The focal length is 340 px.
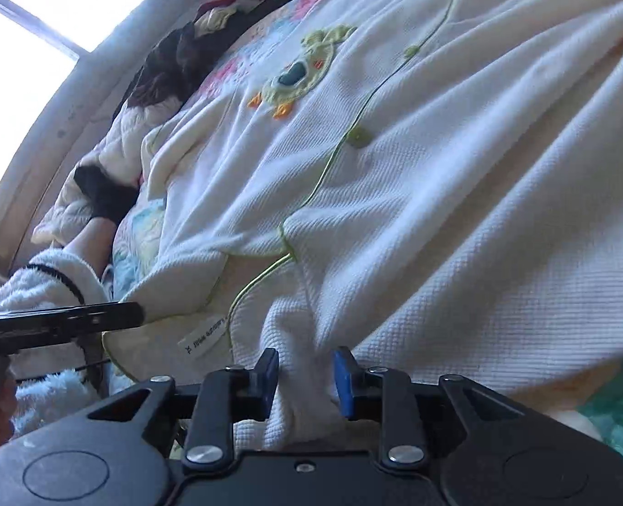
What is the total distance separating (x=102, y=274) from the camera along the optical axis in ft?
1.68

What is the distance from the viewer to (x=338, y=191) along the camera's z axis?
0.736 feet

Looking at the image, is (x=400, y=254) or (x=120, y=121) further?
(x=120, y=121)

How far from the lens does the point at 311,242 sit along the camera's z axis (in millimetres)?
205

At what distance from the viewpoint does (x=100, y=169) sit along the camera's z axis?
26.62 inches

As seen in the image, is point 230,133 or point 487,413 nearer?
point 487,413

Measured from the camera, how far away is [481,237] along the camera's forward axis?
0.462ft

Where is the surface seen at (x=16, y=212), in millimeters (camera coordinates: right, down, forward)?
(-1096, -180, 912)

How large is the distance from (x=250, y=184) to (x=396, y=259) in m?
0.16

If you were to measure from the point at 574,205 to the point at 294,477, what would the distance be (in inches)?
6.05

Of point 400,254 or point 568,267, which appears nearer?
point 568,267

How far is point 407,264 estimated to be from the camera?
161 millimetres

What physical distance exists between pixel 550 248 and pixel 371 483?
0.13 metres

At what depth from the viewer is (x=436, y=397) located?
81 mm

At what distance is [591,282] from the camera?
0.11 m

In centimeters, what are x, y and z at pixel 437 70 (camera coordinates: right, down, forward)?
(8.8, -12.9, 20.2)

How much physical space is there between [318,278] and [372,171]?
0.08 m

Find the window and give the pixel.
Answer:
(25, 54)
